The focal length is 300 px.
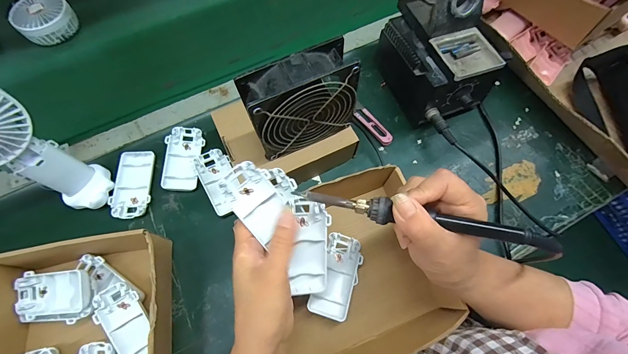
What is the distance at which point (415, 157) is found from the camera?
17.45 inches

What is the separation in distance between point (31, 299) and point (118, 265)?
90 mm

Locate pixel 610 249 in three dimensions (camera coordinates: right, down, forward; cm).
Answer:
(110.7, 27.0, 111.2)

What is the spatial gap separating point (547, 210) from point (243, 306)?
419 millimetres

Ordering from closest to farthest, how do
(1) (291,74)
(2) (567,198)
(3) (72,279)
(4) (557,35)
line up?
(1) (291,74) → (3) (72,279) → (2) (567,198) → (4) (557,35)

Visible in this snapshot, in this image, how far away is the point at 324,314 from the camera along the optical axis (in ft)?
1.084

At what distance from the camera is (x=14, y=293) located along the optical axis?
341 millimetres

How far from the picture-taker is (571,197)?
0.418 metres

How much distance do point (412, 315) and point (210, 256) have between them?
0.859ft

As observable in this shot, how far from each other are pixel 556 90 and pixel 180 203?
62.2 cm

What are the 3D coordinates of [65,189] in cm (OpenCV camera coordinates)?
(-31.6, 1.6, 37.9)

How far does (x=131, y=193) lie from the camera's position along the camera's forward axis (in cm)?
41.2

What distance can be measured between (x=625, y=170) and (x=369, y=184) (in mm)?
356

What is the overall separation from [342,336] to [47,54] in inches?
25.88

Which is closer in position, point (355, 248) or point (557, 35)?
point (355, 248)

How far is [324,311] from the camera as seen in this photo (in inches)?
13.05

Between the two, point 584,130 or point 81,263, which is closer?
point 81,263

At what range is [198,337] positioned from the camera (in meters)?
0.351

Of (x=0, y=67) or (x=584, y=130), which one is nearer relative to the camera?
(x=584, y=130)

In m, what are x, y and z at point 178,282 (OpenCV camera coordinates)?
(-0.170, 0.133, 0.374)

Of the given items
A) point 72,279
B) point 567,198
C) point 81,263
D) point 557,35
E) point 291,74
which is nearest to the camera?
point 291,74

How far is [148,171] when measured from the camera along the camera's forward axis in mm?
422

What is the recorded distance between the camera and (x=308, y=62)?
0.290 metres
